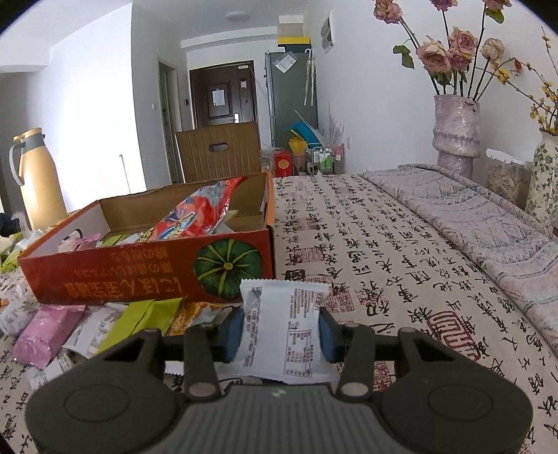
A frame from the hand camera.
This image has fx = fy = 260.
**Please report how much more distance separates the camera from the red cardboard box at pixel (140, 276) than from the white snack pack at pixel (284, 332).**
Looks like 0.3 ft.

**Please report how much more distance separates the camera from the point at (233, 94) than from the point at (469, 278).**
Looks like 12.3 ft.

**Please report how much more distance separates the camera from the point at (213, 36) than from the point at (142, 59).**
Looks like 3.6 ft.

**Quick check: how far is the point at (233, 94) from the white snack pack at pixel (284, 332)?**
roughly 16.1 ft

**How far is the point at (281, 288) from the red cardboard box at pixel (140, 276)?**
Somewhere around 0.5 ft.

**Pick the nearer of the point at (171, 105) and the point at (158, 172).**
The point at (158, 172) sits closer.

